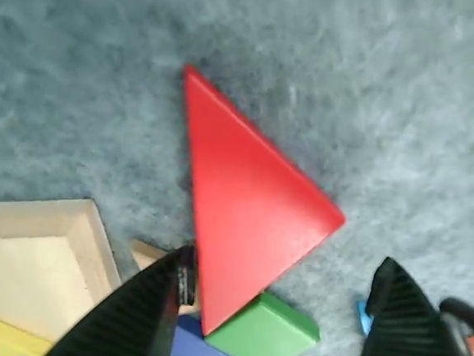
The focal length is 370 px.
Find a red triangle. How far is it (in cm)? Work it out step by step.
Position in the image: (263, 216)
Opposite edges: (194, 200), (320, 191)
Size in pixels = √((320 - 194)² + (200 - 191)²) = 126 px
True size ≈ 3.9 cm
Distance = focal length × true size / size in pixels = 370 × 3.9 / 126 = 11.5 cm
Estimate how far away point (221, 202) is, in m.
0.114
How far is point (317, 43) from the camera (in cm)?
9.7
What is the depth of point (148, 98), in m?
0.108
